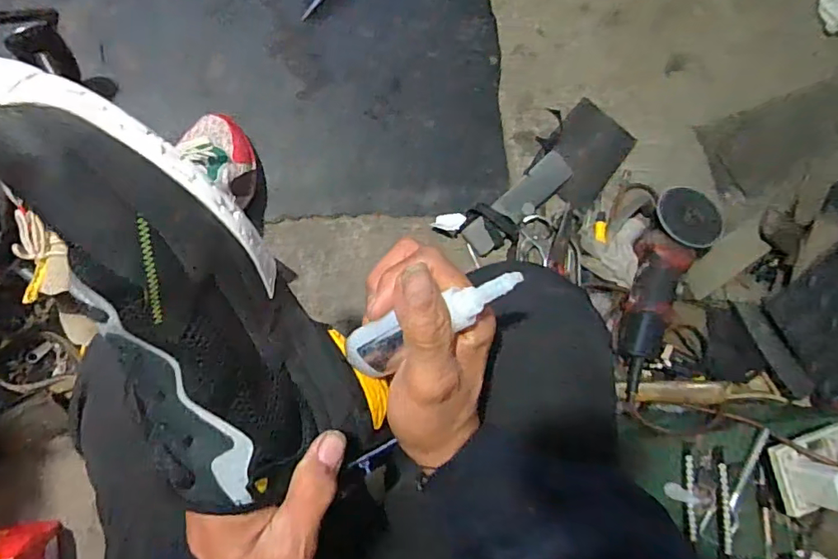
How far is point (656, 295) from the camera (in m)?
0.699
